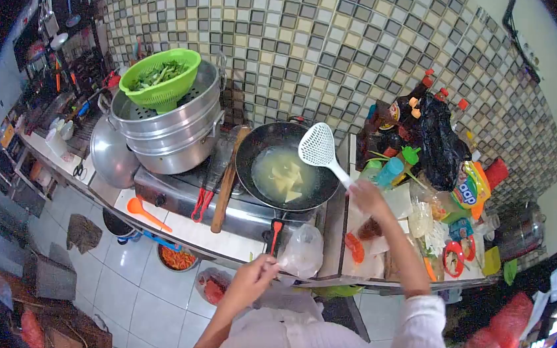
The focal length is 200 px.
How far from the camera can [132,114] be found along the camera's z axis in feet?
1.647

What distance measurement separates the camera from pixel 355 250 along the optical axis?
1.755 feet

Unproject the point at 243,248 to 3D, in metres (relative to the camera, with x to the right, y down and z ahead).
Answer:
(-0.126, 0.263, 0.684)

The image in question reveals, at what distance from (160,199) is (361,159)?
79.2cm

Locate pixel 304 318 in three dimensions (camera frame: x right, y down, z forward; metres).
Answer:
(0.063, 0.362, 0.413)

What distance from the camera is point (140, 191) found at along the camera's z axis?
0.679m

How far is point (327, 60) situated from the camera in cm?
58.1

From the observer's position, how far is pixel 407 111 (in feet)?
1.765

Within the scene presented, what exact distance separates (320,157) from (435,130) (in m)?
0.373

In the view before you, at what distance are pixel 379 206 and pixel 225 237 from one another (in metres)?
0.523

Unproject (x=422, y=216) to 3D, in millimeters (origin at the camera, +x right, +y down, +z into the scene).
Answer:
(488, 141, 555)

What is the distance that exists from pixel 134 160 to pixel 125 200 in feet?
0.598

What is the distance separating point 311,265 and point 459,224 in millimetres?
677

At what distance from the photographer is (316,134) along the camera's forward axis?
623 mm

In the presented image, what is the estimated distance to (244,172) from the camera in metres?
0.687

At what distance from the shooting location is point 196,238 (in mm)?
688

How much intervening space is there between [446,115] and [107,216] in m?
1.908

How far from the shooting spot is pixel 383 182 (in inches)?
21.83
